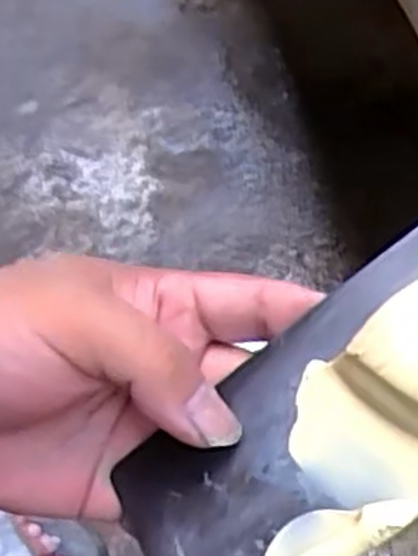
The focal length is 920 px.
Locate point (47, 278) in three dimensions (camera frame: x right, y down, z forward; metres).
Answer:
(-0.045, 0.001, 0.268)

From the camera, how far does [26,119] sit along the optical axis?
1.046m

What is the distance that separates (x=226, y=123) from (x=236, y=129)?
1.3 cm

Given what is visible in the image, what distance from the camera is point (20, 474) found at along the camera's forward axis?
0.282 metres

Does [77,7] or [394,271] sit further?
[77,7]

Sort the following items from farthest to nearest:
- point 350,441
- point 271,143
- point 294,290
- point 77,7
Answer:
point 77,7
point 271,143
point 294,290
point 350,441

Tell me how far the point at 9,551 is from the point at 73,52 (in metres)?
0.568

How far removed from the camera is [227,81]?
3.427ft

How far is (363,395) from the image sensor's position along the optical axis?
256mm

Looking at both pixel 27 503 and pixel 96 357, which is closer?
pixel 96 357

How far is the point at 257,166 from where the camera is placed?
3.173 ft

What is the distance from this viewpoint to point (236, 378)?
0.931 ft

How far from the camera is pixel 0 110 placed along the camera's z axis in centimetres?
106.1

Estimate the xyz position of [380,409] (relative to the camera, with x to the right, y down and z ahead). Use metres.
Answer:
(0.047, 0.037, 0.251)

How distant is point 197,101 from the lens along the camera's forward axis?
1.012 metres

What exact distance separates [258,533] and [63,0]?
958 millimetres

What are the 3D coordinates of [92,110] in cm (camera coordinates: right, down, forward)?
(-12.4, -17.9, 102.9)

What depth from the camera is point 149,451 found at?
0.955 ft

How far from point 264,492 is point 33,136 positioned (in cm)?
82.3

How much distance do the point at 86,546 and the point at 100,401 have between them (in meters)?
0.477

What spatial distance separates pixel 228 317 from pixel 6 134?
2.585ft

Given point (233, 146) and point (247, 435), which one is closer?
point (247, 435)

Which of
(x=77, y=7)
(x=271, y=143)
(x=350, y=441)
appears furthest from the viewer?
(x=77, y=7)
